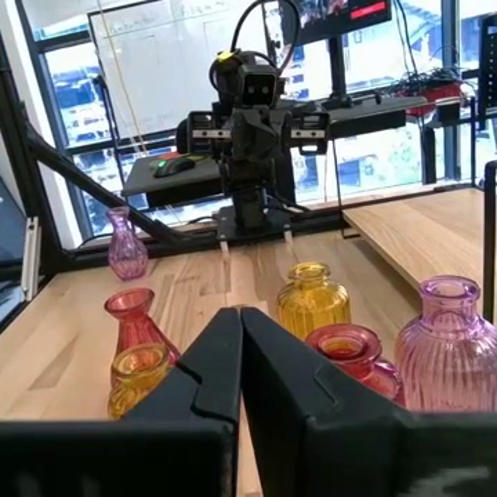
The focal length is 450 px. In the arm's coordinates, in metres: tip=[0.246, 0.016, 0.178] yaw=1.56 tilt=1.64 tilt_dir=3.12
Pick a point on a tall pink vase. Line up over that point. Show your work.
Tall pink vase: pixel (454, 361)
Going straight down, the gripper lands: below the picture
Gap right in the picture ~ 0.110 m
Gap up in the picture ~ 0.111 m
Picture right, in the arm's axes = (cos(yaw), sin(yaw)) = (cos(1.56), sin(1.56)) = (0.011, 1.000)
Picture up, in the arm's axes = (-sin(yaw), cos(yaw)) = (-1.000, 0.011)
Move = gap right * picture right + gap up * picture up = 0.110 * (0.011, 1.000) + 0.111 * (-1.000, 0.011) = (-0.110, 0.111) m
Target = tip + move = (0.246, 0.016) + (-0.110, 0.111) = (0.136, 0.127) m
Length of the move = sqrt((-0.110)**2 + 0.111**2) = 0.156 m
Lined up before moving (within 0.02 m)? 0.156 >= 0.02, so no
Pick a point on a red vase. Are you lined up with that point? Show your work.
Red vase: pixel (347, 344)
Going straight down, the gripper lands: below the picture
Gap right in the picture ~ 0.049 m
Gap up in the picture ~ 0.091 m
Picture right, in the arm's axes = (cos(yaw), sin(yaw)) = (cos(1.56), sin(1.56)) = (0.011, 1.000)
Picture up, in the arm's axes = (-sin(yaw), cos(yaw)) = (-1.000, 0.011)
Move = gap right * picture right + gap up * picture up = 0.049 * (0.011, 1.000) + 0.091 * (-1.000, 0.011) = (-0.090, 0.050) m
Target = tip + move = (0.246, 0.016) + (-0.090, 0.050) = (0.156, 0.066) m
Length of the move = sqrt((-0.090)**2 + 0.050**2) = 0.103 m
Lined up (within 0.02 m)? 0.103 >= 0.02, so no
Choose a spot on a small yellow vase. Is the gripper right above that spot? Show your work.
Small yellow vase: pixel (314, 298)
Going straight down, the gripper lands: below the picture
Gap right in the picture ~ 0.063 m
Gap up in the picture ~ 0.234 m
Picture right, in the arm's axes = (cos(yaw), sin(yaw)) = (cos(1.56), sin(1.56)) = (0.011, 1.000)
Picture up, in the arm's axes = (-sin(yaw), cos(yaw)) = (-1.000, 0.011)
Move = gap right * picture right + gap up * picture up = 0.063 * (0.011, 1.000) + 0.234 * (-1.000, 0.011) = (-0.233, 0.066) m
Target = tip + move = (0.246, 0.016) + (-0.233, 0.066) = (0.013, 0.082) m
Length of the move = sqrt((-0.233)**2 + 0.066**2) = 0.242 m
Lined up (within 0.02 m)? 0.242 >= 0.02, so no
